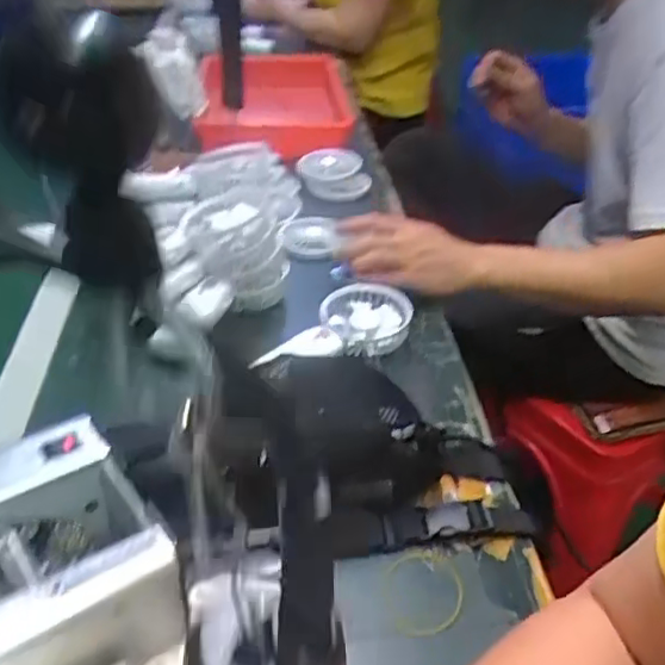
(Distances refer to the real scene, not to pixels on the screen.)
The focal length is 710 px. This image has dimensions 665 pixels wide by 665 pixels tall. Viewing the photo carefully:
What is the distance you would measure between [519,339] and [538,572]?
1.490 ft

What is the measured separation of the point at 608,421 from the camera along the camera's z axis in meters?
0.921

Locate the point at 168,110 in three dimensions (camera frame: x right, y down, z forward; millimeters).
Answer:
(-230, -312, 995)

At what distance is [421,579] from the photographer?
50.4 cm

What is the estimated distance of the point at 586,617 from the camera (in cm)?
39.0

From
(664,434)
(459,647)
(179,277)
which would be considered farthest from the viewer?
(664,434)

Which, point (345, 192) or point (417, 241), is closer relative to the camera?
point (417, 241)

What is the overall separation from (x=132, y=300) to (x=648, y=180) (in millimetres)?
514

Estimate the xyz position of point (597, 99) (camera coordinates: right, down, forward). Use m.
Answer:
(0.313, -0.275, 0.837)

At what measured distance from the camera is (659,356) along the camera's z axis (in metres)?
0.886

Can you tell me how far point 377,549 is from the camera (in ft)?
1.694

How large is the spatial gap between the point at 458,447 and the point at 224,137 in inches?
25.22

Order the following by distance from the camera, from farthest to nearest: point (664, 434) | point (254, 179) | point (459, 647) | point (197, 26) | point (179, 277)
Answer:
point (197, 26), point (664, 434), point (254, 179), point (179, 277), point (459, 647)

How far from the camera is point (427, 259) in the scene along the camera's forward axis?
745 mm

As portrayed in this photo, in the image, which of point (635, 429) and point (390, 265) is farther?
point (635, 429)

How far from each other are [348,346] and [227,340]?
0.421 feet

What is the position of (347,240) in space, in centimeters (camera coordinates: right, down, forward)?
(1.6, -9.9, 76.0)

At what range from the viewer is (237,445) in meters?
0.502

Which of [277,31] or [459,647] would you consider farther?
[277,31]

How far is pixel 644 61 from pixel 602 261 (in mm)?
201

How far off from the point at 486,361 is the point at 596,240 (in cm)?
20.4

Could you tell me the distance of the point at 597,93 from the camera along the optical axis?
83.6 cm

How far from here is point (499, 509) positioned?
55.2cm
